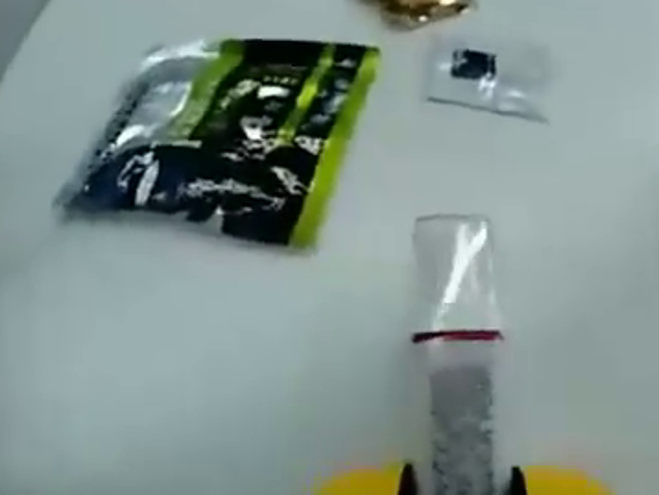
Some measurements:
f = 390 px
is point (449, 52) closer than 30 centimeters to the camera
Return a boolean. True
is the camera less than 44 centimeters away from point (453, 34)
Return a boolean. True
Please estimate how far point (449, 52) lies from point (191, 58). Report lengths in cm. About 15.3 centimeters, straight-line.
